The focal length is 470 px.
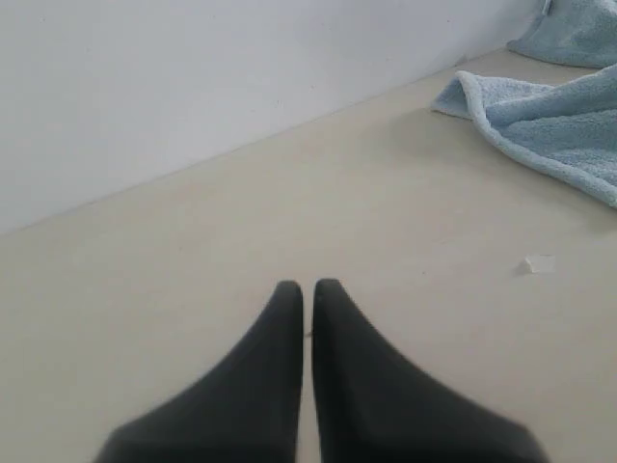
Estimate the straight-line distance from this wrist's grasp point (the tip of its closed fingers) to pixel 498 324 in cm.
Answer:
24.0

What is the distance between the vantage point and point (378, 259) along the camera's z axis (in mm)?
402

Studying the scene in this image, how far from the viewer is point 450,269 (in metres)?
0.368

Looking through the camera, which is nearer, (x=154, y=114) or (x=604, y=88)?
(x=604, y=88)

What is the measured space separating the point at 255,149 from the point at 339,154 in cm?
14.1

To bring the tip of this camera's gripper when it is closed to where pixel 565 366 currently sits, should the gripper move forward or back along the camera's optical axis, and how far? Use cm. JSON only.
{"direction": "forward", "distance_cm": 16.4}

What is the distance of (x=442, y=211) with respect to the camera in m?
0.428

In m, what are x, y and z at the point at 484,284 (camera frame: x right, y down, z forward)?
(0.130, 0.054, 0.348)

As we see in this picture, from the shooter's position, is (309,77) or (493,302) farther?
(309,77)

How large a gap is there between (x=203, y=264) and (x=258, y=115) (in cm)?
25.9

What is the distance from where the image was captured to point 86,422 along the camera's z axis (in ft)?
1.169

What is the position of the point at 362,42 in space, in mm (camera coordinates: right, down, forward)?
(73, -220, 629)

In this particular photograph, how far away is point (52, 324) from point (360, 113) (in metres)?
0.443

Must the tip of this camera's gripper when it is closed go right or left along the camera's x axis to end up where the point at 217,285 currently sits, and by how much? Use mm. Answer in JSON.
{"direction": "left", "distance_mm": 84}

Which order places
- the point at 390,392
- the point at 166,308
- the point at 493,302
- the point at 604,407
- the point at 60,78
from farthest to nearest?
the point at 60,78 → the point at 166,308 → the point at 493,302 → the point at 604,407 → the point at 390,392

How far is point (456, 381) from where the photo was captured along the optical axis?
295 millimetres

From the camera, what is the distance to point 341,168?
54.4 cm

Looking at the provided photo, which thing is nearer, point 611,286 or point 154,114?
point 611,286

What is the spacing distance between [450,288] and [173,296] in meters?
0.250

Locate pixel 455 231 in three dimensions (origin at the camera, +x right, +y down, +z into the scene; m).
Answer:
(0.125, 0.018, 0.401)

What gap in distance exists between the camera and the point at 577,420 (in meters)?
0.258

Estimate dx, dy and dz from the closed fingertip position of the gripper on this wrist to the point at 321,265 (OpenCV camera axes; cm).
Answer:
(1.1, 1.7, 29.7)

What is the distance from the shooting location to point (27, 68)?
0.532m

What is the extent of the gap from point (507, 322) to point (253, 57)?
43.6 cm

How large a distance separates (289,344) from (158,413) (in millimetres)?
27

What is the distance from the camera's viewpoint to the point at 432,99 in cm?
61.9

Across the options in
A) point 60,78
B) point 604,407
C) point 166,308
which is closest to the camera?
point 604,407
